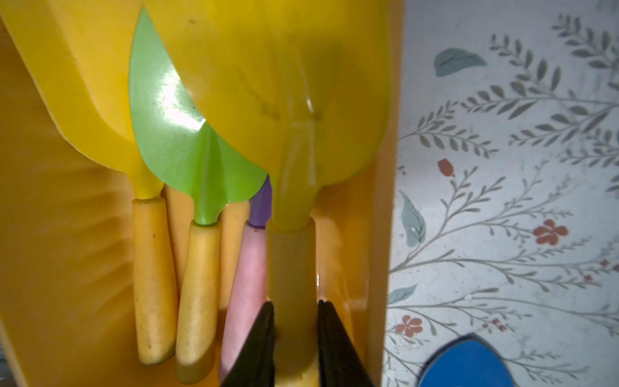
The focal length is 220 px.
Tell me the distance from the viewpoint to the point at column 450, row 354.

It's 14.1 cm away.

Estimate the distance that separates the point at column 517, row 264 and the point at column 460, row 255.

approx 3.2 cm

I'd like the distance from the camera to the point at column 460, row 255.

Maybe 12.9 cm.

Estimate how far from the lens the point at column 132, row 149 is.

I'd say 13.0 cm.

